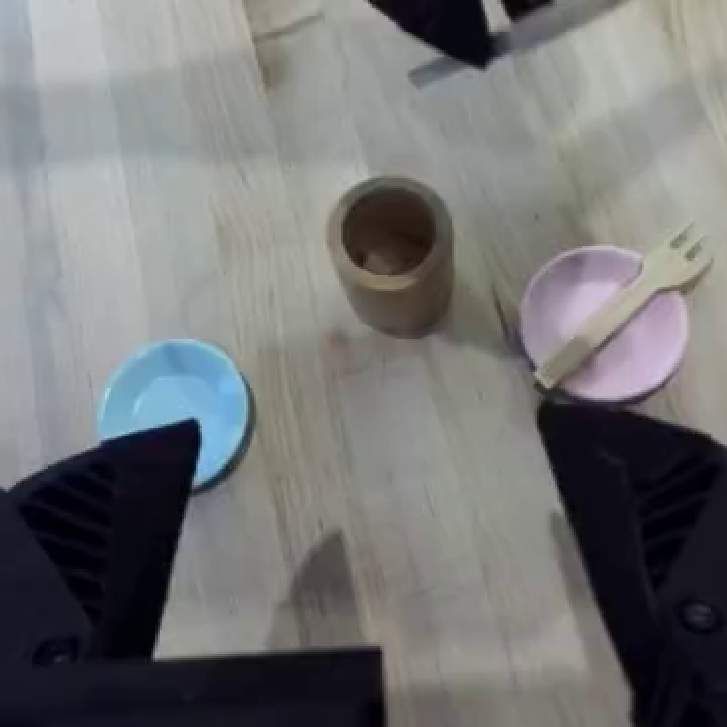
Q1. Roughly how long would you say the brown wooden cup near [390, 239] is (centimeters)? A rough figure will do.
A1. 8

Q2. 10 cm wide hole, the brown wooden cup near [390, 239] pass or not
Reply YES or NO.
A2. YES.

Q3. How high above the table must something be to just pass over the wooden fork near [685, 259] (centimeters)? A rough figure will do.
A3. 2

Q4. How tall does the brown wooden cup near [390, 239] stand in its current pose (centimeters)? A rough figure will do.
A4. 6

